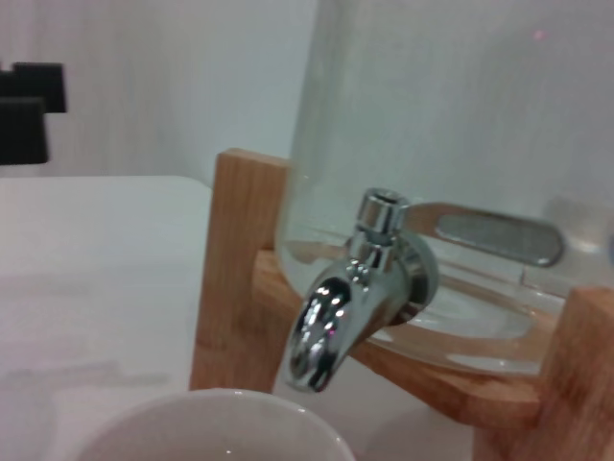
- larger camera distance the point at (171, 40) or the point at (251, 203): point at (171, 40)
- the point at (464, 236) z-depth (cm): 15.3
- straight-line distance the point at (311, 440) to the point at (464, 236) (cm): 8.4
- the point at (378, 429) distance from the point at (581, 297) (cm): 17.9
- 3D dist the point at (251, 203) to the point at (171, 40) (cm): 50.7
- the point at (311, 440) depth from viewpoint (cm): 18.7
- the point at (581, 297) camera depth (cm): 18.5
